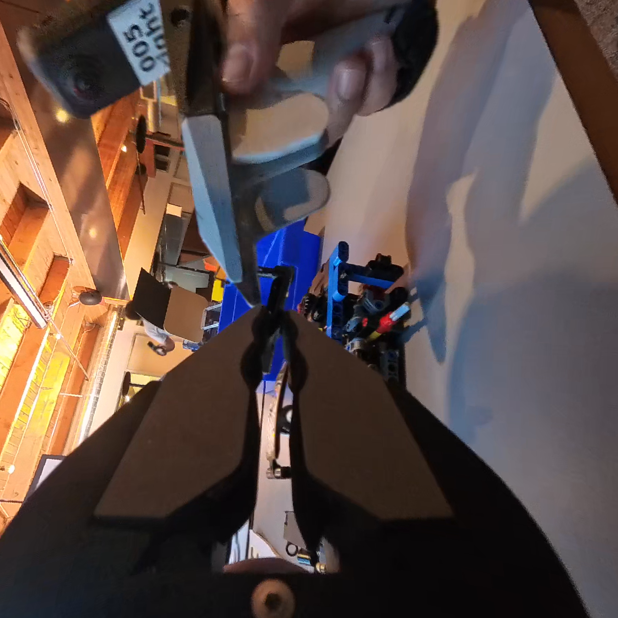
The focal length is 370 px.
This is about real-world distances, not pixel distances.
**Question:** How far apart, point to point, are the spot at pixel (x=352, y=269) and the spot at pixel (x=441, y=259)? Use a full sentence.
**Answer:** A string stretched from the spot at pixel (x=352, y=269) to the spot at pixel (x=441, y=259) would measure 5.0cm.

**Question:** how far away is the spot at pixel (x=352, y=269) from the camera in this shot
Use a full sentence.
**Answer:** The range from the camera to the spot at pixel (x=352, y=269) is 23.2cm.

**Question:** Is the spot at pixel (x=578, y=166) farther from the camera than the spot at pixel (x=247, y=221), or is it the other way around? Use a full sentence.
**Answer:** Of the spot at pixel (x=578, y=166) and the spot at pixel (x=247, y=221), the more remote from the camera is the spot at pixel (x=247, y=221).

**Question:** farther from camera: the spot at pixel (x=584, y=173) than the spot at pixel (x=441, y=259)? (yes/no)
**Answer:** No

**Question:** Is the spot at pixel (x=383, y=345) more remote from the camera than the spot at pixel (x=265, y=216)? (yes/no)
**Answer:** Yes

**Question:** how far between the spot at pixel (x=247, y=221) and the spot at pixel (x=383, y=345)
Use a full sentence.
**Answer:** The real-world distance between the spot at pixel (x=247, y=221) and the spot at pixel (x=383, y=345) is approximately 11.0cm.

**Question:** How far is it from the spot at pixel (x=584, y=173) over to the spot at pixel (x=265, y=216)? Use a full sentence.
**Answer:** Going straight from the spot at pixel (x=584, y=173) to the spot at pixel (x=265, y=216) covers 12.8cm.

